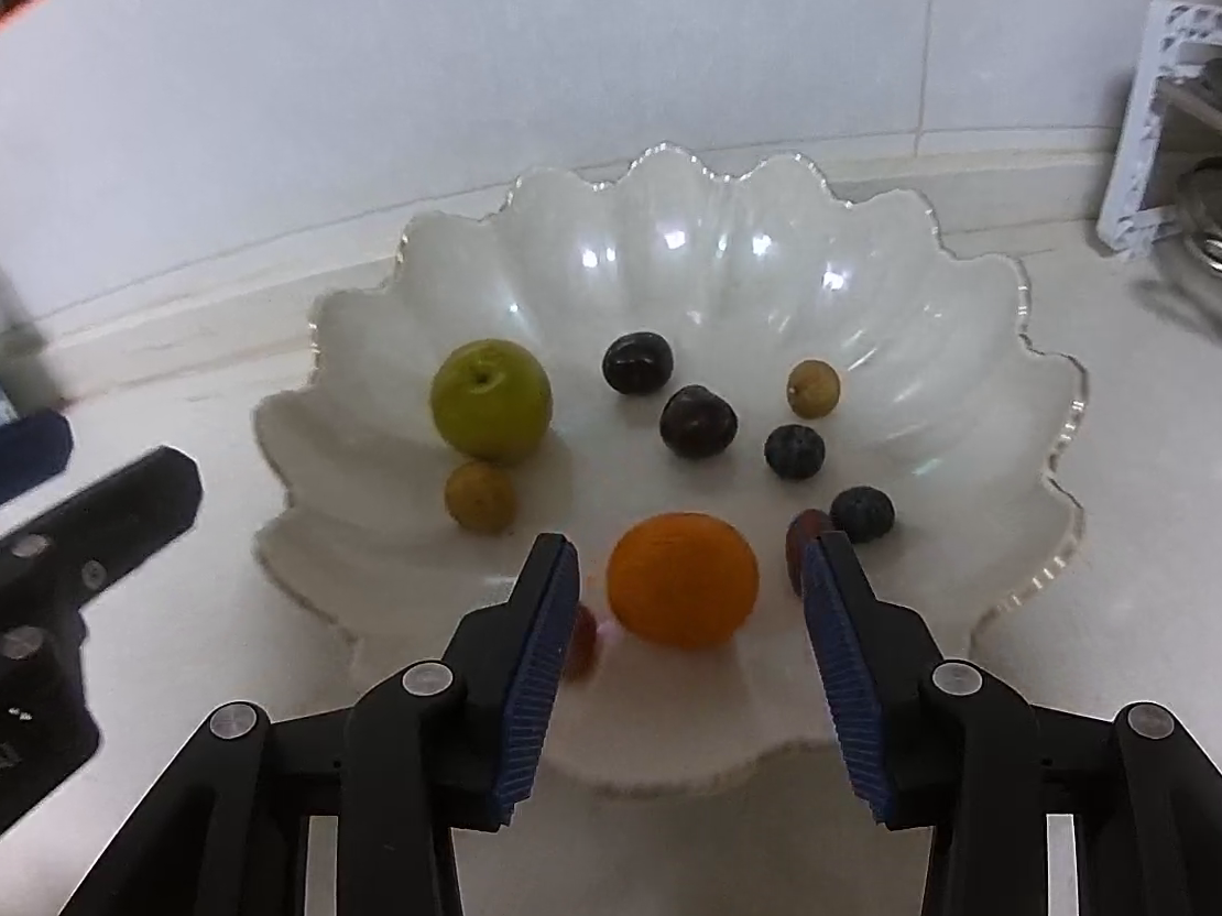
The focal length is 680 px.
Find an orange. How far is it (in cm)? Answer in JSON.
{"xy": [682, 580], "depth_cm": 18.4}
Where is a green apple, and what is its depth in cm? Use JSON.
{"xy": [491, 399], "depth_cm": 24.0}
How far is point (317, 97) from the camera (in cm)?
27.9
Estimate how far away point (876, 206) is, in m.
0.294
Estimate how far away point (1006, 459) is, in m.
0.205
